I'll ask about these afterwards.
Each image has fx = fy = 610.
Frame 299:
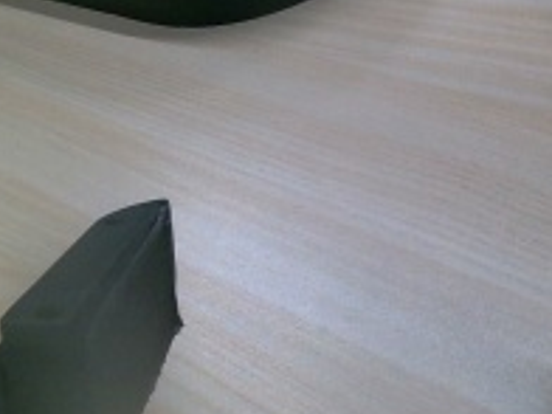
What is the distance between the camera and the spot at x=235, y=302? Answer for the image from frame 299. 16.3 cm
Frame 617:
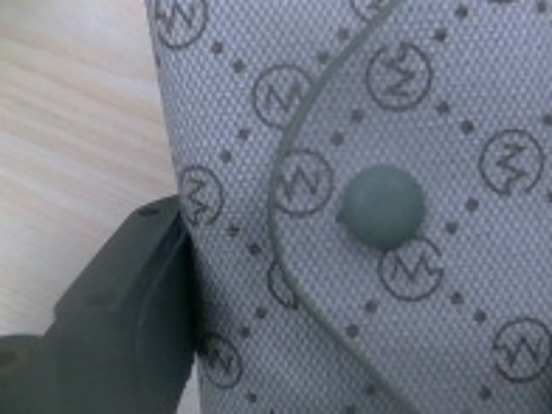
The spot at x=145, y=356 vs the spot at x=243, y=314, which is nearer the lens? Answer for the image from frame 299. the spot at x=145, y=356
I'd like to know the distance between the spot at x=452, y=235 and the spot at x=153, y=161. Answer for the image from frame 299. 9.7 cm
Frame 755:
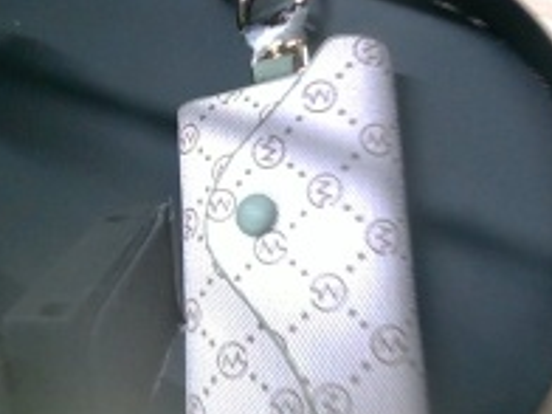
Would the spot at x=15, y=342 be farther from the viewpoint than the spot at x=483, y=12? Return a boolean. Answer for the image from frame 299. false
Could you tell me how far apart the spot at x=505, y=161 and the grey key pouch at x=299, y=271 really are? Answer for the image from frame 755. 6.0 cm
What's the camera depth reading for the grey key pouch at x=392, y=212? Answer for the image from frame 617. 7.1 cm
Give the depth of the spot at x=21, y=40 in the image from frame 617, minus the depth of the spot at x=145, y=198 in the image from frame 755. -2.9 cm
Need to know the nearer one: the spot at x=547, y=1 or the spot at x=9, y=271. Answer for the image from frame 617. the spot at x=547, y=1
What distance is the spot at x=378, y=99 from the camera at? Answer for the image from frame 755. 15.1 cm
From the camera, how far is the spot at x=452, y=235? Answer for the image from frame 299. 15.4 cm
